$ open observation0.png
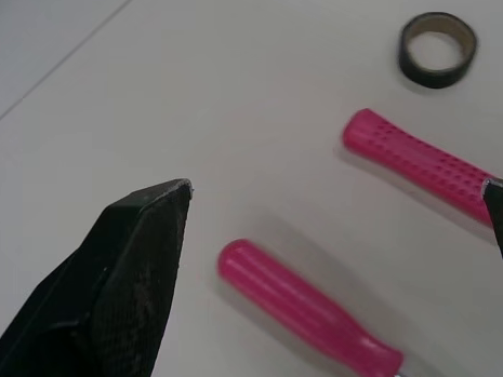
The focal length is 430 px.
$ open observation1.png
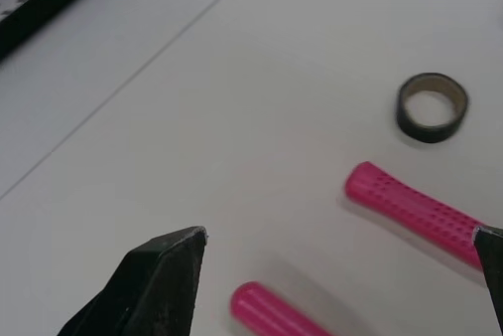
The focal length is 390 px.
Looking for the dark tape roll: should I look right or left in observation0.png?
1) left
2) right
2) right
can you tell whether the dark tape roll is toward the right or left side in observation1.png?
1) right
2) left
1) right
